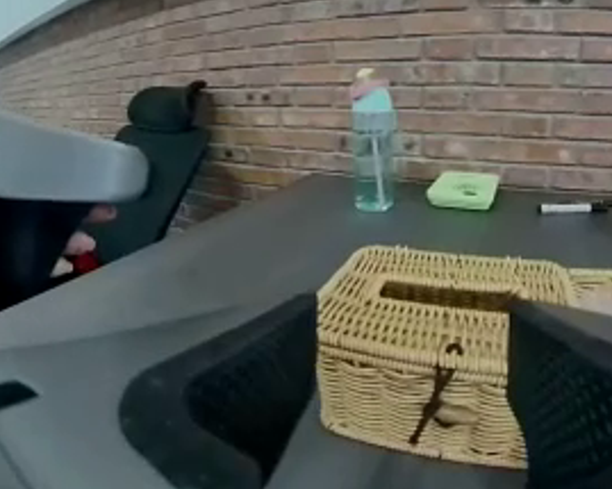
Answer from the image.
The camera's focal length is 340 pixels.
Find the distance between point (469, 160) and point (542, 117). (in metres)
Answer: 0.197
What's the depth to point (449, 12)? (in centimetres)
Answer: 58.9
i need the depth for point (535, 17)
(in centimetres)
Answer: 49.1
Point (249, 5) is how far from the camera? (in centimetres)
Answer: 86.9
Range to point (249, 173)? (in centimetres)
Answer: 110.2
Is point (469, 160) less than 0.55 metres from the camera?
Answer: No.
